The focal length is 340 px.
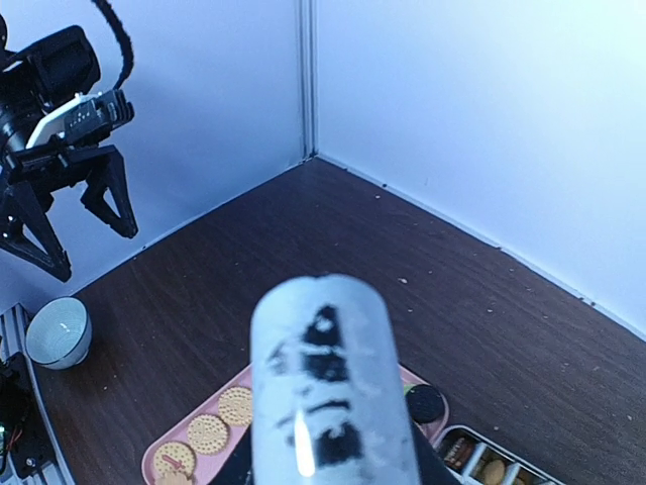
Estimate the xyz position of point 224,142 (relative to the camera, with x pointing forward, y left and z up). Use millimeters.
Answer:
(636, 203, 191)

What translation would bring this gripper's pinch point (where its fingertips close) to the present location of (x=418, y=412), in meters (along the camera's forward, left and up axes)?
(0.238, -0.096, -0.132)

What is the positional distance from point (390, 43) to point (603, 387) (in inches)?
25.73

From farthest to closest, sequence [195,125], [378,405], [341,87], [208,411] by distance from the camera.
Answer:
[341,87] → [195,125] → [208,411] → [378,405]

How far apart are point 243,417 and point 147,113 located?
482 mm

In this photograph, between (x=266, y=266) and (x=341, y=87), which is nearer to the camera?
(x=266, y=266)

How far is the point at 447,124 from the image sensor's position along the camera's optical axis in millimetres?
546

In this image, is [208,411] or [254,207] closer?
[208,411]

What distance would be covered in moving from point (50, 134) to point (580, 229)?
0.675 m

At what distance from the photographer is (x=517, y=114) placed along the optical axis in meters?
0.446

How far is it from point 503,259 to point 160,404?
22.16 inches

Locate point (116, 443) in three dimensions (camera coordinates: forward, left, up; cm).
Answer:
(30.3, 25.1, -24.1)

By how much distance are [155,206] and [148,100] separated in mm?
196

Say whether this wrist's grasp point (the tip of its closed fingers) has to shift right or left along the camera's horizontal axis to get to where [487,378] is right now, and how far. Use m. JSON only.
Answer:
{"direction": "right", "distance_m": 0.201}

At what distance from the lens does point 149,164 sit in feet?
1.758

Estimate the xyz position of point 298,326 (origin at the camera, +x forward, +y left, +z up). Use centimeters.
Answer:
(7.6, 0.7, -2.0)

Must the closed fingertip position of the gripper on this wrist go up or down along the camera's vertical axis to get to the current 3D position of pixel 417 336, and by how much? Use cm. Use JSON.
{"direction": "down", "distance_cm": 7.4}

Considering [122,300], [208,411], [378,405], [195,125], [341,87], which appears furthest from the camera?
[341,87]

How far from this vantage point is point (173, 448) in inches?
11.93

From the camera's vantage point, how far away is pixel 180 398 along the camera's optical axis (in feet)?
1.176

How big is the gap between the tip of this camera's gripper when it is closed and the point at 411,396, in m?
0.295

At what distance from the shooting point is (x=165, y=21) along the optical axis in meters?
0.425

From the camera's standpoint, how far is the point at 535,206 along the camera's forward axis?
0.494 m

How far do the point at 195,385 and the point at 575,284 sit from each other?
2.034ft

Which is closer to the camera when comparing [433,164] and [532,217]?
[532,217]

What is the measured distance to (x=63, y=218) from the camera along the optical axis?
43.2 cm

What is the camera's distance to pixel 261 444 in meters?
0.063
